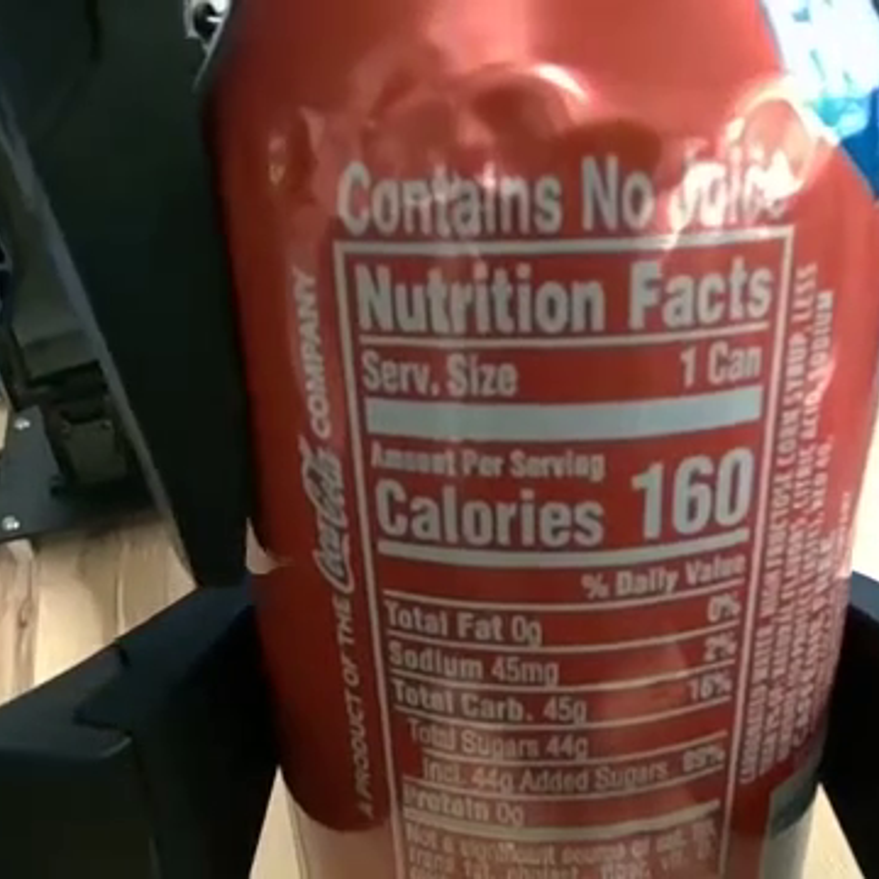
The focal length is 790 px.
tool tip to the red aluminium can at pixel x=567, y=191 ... 3 in
